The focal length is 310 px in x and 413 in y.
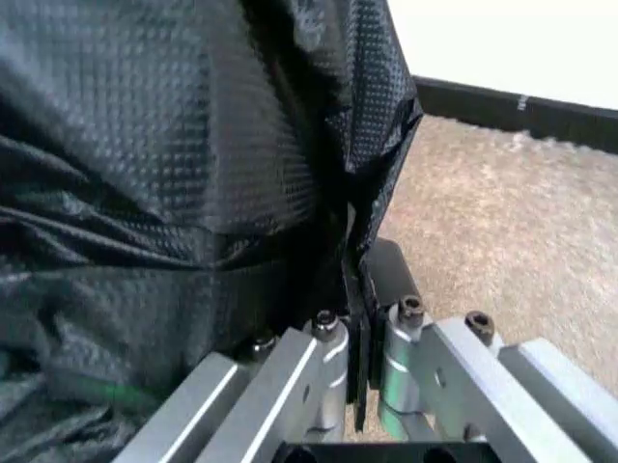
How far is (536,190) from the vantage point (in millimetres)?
439

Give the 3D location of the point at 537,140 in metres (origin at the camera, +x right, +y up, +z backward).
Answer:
(0.345, 0.104, -0.464)

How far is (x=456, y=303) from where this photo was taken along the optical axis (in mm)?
407

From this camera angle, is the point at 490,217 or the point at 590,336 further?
the point at 490,217

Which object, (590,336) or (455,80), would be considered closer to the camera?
(590,336)

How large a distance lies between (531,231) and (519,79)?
15.6cm

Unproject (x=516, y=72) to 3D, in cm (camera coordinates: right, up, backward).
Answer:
(28.3, 16.2, -41.8)

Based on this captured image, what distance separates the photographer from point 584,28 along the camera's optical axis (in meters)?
0.350

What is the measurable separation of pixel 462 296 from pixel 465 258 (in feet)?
0.140

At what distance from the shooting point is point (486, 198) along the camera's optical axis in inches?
17.88

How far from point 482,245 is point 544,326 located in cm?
10.1

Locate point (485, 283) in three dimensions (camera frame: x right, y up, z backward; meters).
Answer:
(0.235, -0.049, -0.410)

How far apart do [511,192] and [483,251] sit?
85mm

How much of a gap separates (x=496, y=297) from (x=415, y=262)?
0.343ft

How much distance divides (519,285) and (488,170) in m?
0.140

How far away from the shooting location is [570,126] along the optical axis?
1.426 ft

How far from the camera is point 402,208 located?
0.481m

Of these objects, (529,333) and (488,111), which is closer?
(529,333)

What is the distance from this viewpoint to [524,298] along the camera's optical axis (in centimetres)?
39.1

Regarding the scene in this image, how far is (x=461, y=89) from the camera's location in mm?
471

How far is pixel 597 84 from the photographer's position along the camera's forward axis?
0.384m
